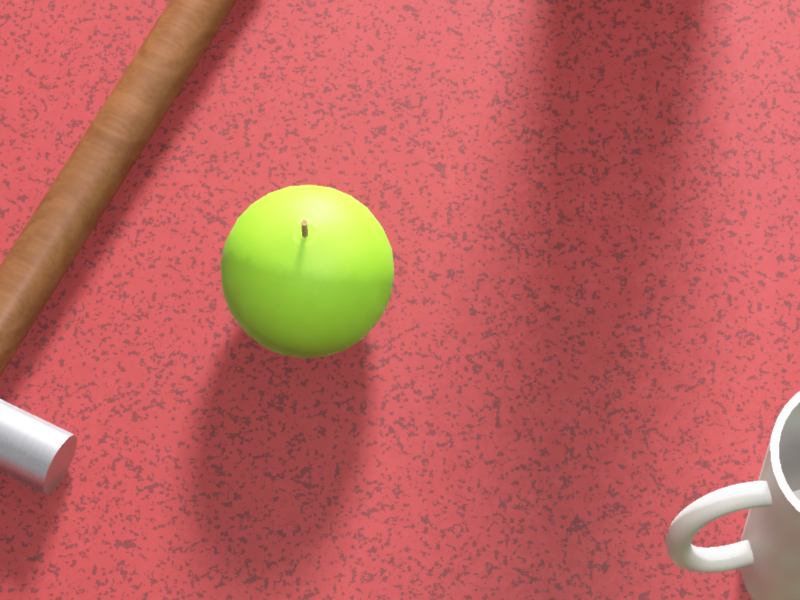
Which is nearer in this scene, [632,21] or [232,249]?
[232,249]

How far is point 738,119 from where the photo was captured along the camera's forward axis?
1.244 meters

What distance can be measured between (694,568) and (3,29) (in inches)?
15.67

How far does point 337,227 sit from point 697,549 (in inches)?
7.61

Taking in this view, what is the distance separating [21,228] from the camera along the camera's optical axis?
4.004ft

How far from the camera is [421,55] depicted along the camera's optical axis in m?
1.258

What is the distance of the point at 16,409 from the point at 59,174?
110mm

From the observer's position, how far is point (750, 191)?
122.8 cm

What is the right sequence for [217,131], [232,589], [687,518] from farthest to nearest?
1. [217,131]
2. [232,589]
3. [687,518]

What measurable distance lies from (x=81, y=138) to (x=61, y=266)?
6.1 centimetres

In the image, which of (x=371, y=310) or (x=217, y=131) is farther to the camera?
(x=217, y=131)

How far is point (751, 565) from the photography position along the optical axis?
44.44 inches

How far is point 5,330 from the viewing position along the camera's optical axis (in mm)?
1173

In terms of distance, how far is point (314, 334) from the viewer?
3.773ft

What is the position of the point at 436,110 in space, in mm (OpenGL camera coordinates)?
(16, 83, -1246)

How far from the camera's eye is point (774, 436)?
1.059 metres

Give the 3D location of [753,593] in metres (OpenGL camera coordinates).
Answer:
(0.142, -0.118, -1.142)
